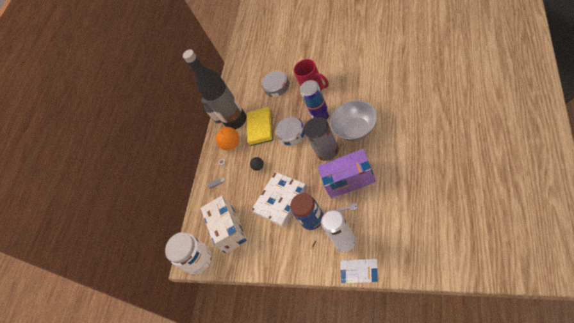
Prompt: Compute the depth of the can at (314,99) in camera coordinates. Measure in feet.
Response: approx. 3.9 ft

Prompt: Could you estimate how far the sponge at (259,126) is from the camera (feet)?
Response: approx. 4.4 ft

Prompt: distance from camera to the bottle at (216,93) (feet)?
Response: approx. 4.1 ft

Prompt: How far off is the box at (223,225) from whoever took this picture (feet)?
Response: approx. 3.7 ft

